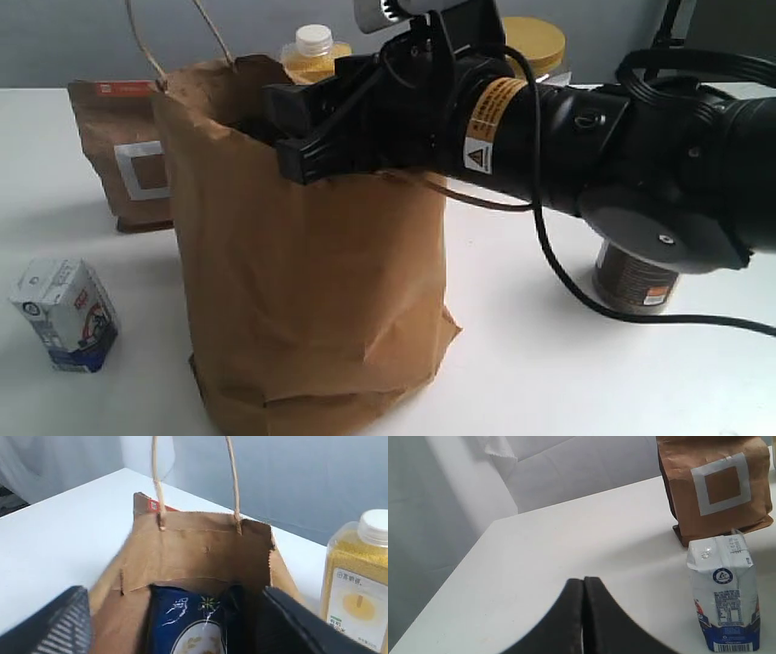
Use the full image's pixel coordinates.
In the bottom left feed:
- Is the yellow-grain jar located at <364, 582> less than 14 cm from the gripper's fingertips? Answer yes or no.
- No
